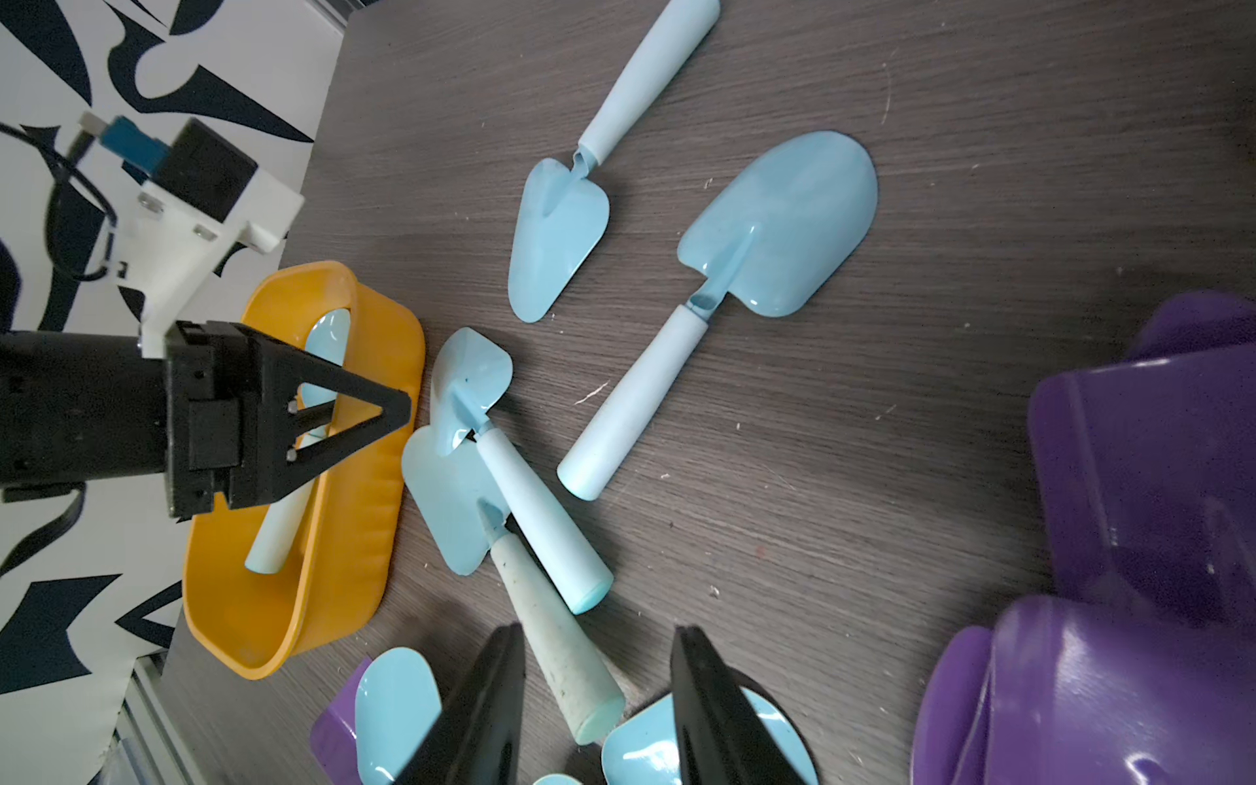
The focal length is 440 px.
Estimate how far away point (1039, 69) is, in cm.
17.2
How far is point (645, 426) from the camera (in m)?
0.215
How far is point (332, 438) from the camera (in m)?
0.226
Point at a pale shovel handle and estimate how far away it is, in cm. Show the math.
Pixel: (557, 653)
Opposite edges: (510, 533), (607, 735)
Span in pixels = sqrt((607 - 510)^2 + (735 - 533)^2) = 224 px
Actual span ≈ 10.2 cm
Distance from the camera = focal length * actual span / span in pixels = 440 * 10.2 / 224 = 20.0 cm
